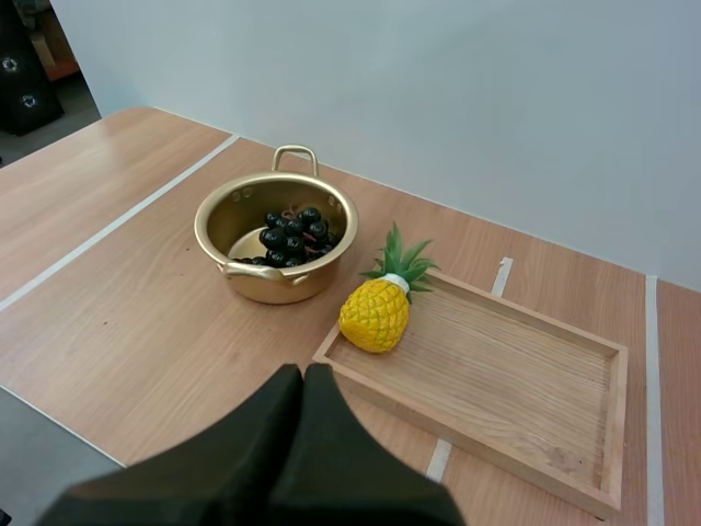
(1) Need depth of the toy pineapple at x=375, y=311 from the camera. Reply in plain English.
Solution: Looks like 368 mm.
(2) What's the depth of the wooden tray at x=493, y=377 in this frame? Reply in plain English.
Solution: It's 394 mm away.
(3) Which lies at the greater depth: the spot at pixel x=119, y=452 or the spot at pixel x=220, y=246? Reply in plain English.
Solution: It's the spot at pixel x=220, y=246.
(4) If you measured straight from the toy pineapple at x=375, y=311 to the spot at pixel x=463, y=150 with a ruler, what would you get? Reply in plain English.
Solution: Best guess: 263 mm.
(5) What's the range from the camera to the spot at pixel x=619, y=402? Reply in plain English.
Solution: The depth is 366 mm.
(6) The spot at pixel x=527, y=70 is it farther from camera than the spot at pixel x=613, y=251?
Solution: no
